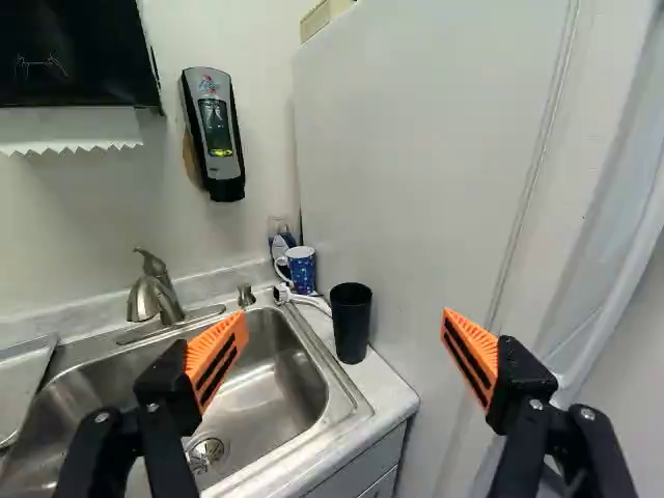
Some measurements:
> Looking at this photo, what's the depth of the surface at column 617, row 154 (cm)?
20.2 cm, roughly.
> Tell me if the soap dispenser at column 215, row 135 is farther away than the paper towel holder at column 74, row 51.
Yes
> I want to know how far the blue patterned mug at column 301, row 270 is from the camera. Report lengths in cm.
It's roughly 74.3 cm from the lens.
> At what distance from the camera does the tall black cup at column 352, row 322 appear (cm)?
Estimated at 48.8 cm.
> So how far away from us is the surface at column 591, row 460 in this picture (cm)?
8.2 cm, roughly.
